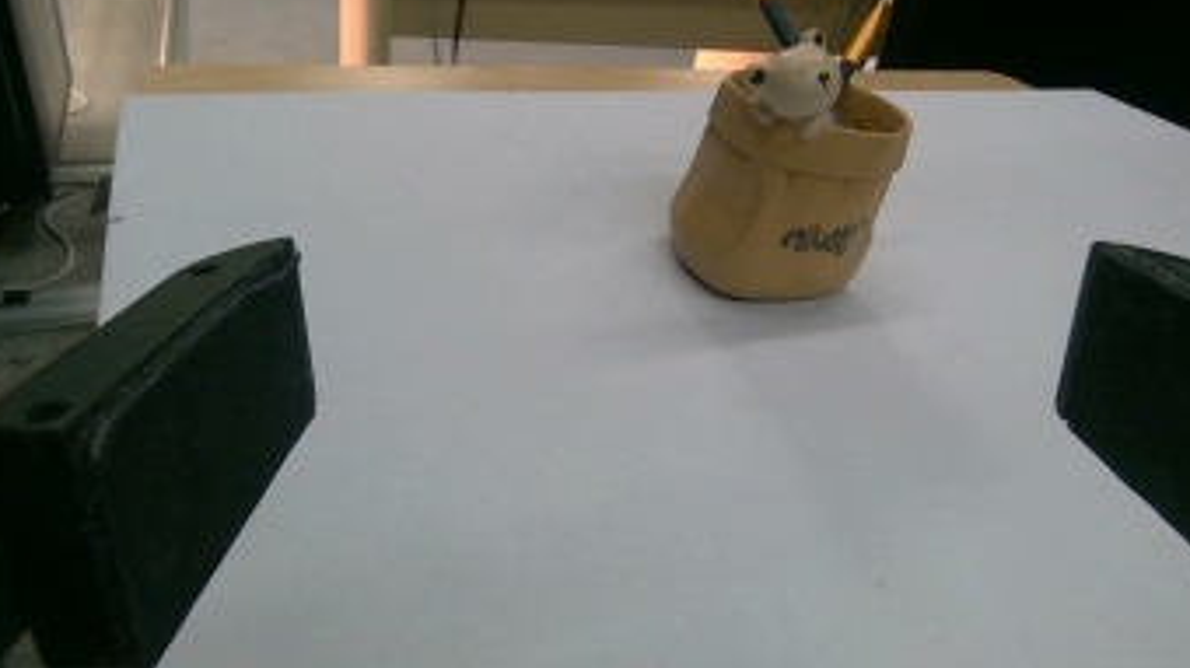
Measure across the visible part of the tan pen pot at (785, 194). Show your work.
True size ~ 7.5 cm
Opposite edges: (698, 155), (874, 222)
Size in pixels = sqrt((874 - 698)**2 + (222 - 155)**2) = 188 px
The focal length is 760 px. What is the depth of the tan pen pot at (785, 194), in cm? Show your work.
Distance from the camera = focal length * true size / size in pixels = 760 * 7.5 / 188 = 30.3 cm
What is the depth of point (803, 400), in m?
0.26
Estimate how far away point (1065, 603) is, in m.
0.20
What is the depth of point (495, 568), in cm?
18.5
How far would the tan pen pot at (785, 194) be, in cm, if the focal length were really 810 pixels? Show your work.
Distance from the camera = focal length * true size / size in pixels = 810 * 7.5 / 188 = 32.3 cm
